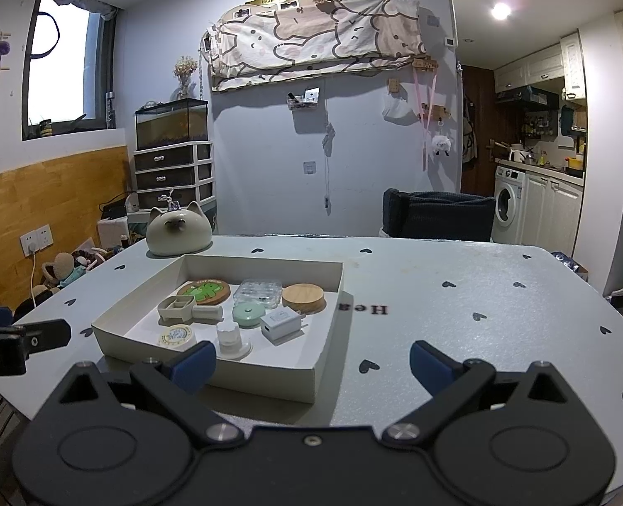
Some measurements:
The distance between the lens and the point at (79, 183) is 44.9 in.
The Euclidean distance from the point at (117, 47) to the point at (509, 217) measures 134.5 in.
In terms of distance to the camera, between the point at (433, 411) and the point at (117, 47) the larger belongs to the point at (117, 47).
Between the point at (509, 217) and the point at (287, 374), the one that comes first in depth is the point at (287, 374).
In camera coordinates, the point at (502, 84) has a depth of 99.0 in.
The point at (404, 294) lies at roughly 20.4 in from the camera.
